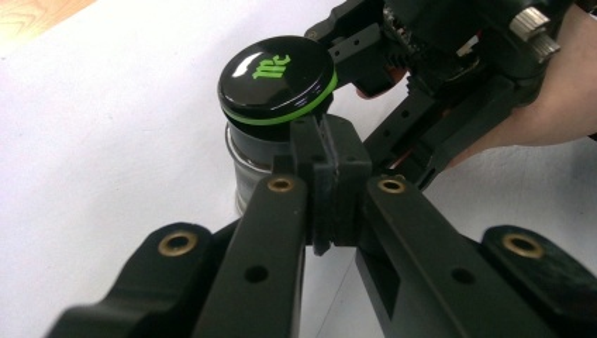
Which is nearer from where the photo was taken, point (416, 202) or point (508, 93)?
point (416, 202)

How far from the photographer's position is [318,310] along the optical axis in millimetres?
173

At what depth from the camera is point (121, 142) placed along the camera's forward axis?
0.209 metres

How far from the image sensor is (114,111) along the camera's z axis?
220 mm

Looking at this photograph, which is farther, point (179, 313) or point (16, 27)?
point (16, 27)

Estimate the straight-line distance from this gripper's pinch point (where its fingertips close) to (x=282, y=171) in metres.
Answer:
0.022

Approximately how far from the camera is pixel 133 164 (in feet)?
0.663

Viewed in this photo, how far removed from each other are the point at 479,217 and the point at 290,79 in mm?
181

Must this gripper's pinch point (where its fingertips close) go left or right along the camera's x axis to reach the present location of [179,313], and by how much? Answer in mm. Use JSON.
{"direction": "left", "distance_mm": 24}

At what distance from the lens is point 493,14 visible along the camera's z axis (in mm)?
90

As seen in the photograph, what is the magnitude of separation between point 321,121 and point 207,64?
7.28 inches

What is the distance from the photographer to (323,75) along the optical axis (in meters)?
0.102

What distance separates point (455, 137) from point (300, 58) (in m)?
0.062

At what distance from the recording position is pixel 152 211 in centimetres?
18.9

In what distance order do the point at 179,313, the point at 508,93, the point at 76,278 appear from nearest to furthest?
the point at 179,313 → the point at 508,93 → the point at 76,278

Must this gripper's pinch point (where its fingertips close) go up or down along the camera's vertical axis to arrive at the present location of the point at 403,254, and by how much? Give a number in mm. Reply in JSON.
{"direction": "down", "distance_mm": 21}

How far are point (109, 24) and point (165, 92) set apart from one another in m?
0.093

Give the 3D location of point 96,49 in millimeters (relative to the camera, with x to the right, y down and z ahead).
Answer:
(-164, -97, 245)

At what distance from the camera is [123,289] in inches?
1.98

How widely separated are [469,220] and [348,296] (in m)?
0.103

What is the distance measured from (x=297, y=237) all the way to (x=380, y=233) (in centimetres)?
2.1

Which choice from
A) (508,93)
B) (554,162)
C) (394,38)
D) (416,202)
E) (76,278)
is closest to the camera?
(416,202)

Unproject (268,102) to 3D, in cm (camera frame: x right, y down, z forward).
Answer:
(-1.0, -2.2, 9.8)

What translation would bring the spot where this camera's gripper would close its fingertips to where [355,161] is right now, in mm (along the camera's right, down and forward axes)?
(10, 3, -26)

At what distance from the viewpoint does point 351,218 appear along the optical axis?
8.8cm

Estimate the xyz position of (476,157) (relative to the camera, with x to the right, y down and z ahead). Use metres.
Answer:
(0.139, -0.010, 0.238)
